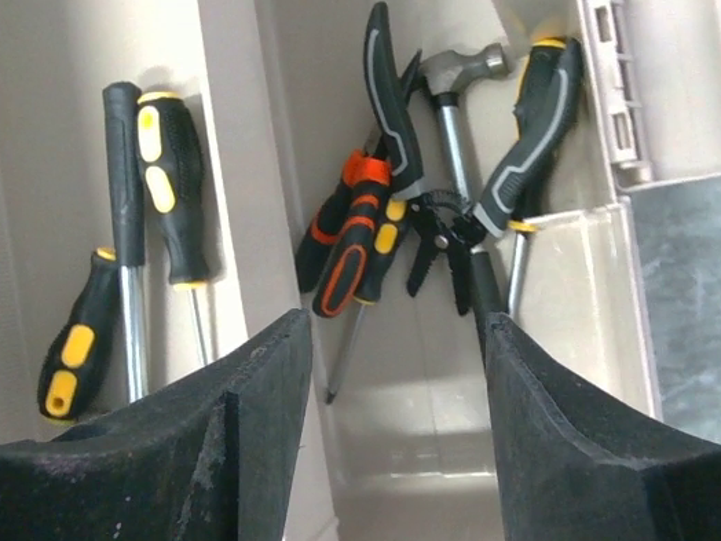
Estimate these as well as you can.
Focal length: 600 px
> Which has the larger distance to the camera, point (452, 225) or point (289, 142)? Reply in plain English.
I think point (289, 142).
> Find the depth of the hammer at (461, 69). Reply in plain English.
About 13.1 inches.
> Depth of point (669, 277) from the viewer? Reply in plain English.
About 12.4 inches from the camera.
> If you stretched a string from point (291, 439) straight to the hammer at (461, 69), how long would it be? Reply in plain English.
~10.4 inches
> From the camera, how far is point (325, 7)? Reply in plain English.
The depth is 15.1 inches.
